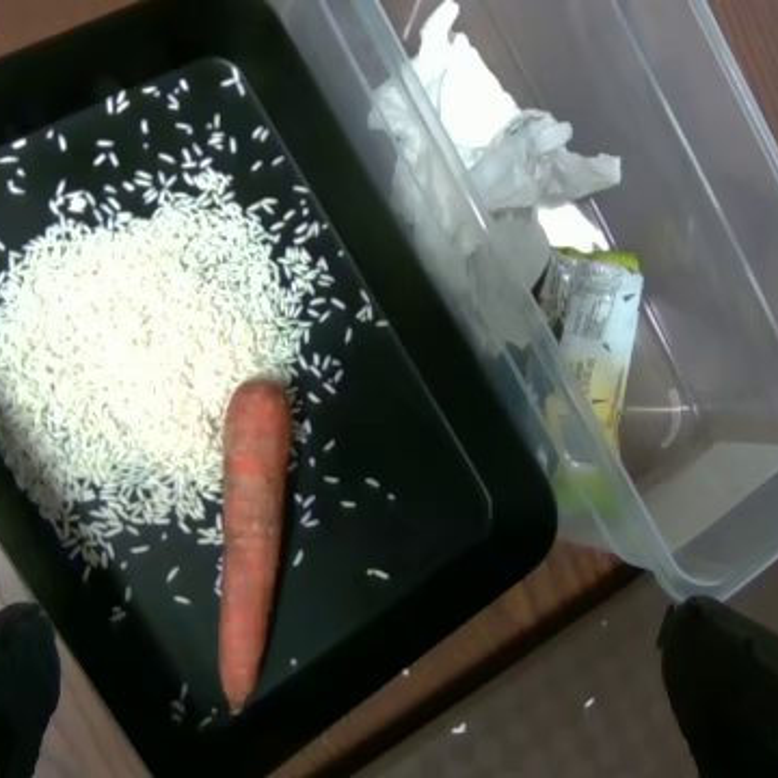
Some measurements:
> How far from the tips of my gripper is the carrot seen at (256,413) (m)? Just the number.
0.184
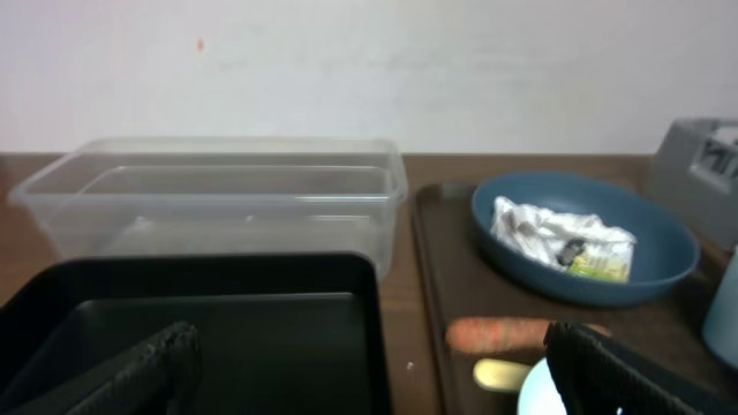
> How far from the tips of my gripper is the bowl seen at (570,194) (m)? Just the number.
0.428
